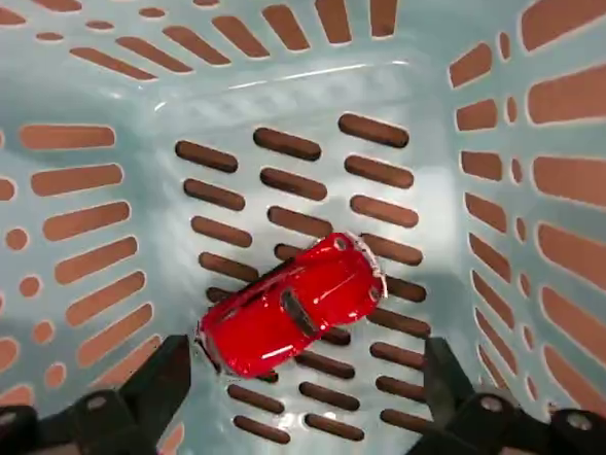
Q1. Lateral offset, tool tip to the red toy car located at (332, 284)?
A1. Right 0.8 centimetres

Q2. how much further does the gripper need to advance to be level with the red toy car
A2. 4.8 centimetres

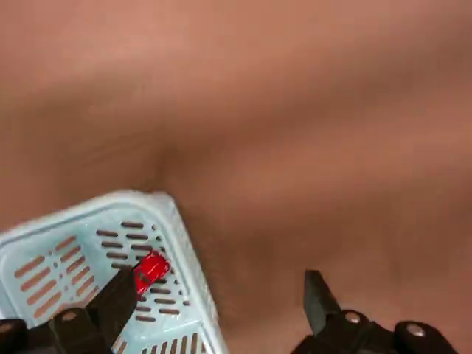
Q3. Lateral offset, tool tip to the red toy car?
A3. Left 13.7 centimetres

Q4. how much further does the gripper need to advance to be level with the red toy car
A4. 30.2 centimetres

